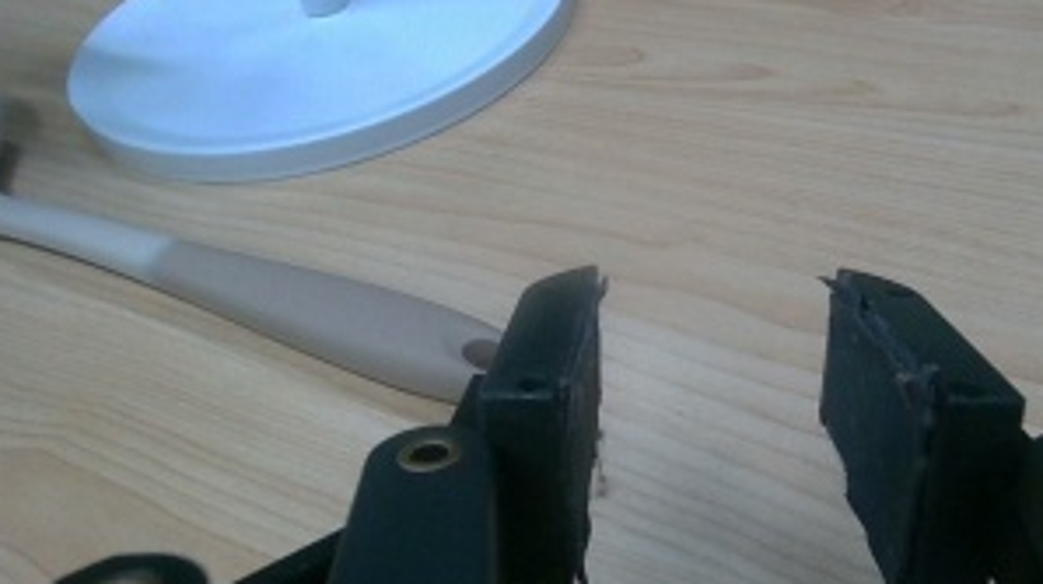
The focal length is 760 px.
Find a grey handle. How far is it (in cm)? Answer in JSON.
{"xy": [400, 340], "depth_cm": 19.2}
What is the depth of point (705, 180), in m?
0.237
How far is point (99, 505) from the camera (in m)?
0.180
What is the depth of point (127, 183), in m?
0.268
